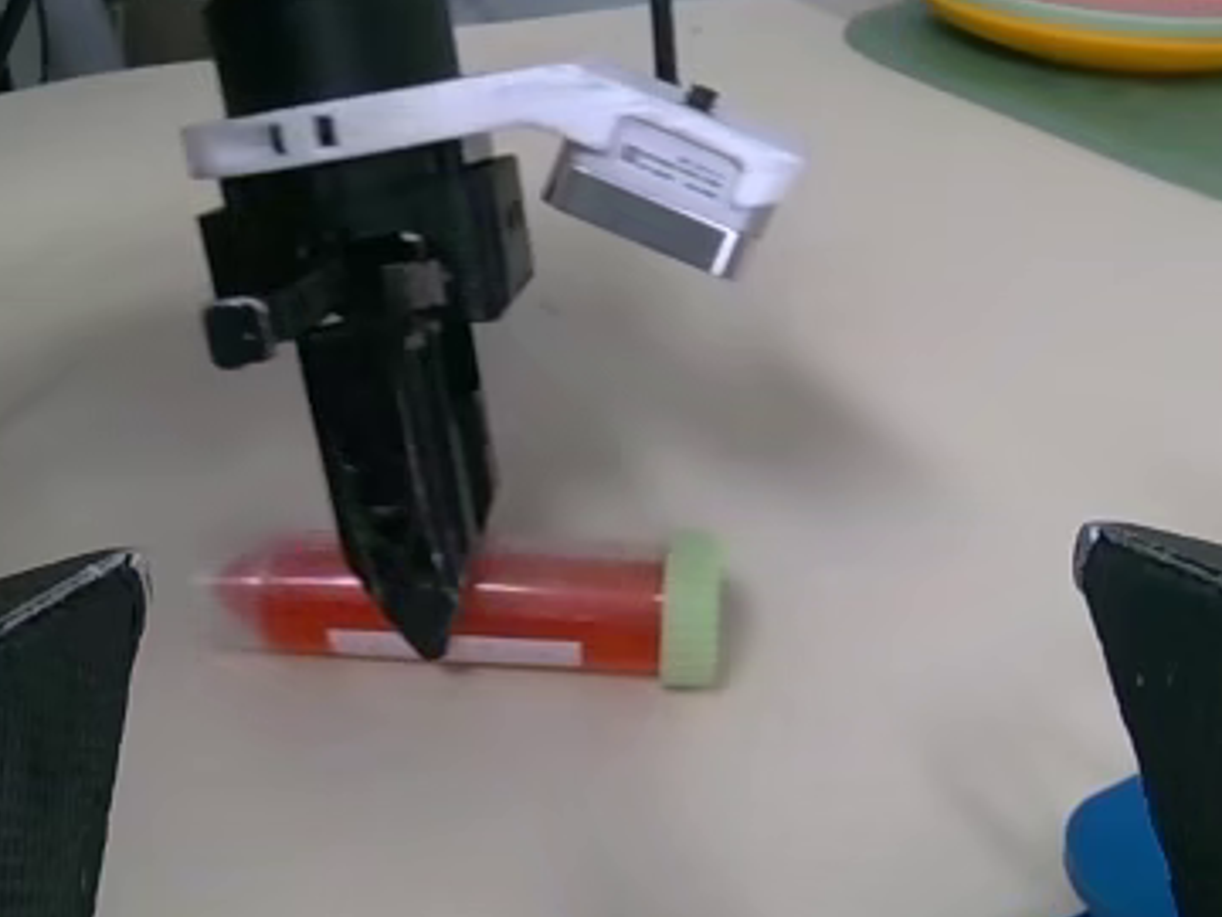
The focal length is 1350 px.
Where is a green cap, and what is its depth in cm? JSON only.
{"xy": [697, 558], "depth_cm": 29.3}
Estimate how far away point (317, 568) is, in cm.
30.0
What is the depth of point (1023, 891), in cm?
25.4
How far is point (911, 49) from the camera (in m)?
0.695
